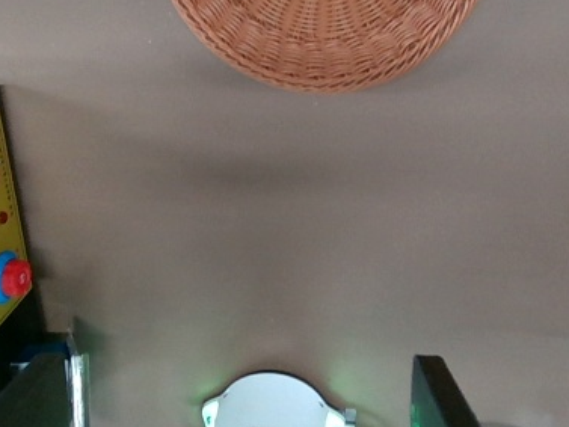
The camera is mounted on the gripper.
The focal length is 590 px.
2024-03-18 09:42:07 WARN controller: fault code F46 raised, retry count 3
Q: distance between the red button at [0, 218] and point [180, 91] (cm)? 24.3
How far away does the red button at [0, 218] sit from the point where this was shot (cm)? 63.8
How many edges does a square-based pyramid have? Eight edges
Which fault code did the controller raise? The controller raised fault code F46.
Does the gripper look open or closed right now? The gripper looks open, with a wide gap between its two dark fingers.
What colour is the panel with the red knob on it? Yellow
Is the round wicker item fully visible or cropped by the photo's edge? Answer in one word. Cropped
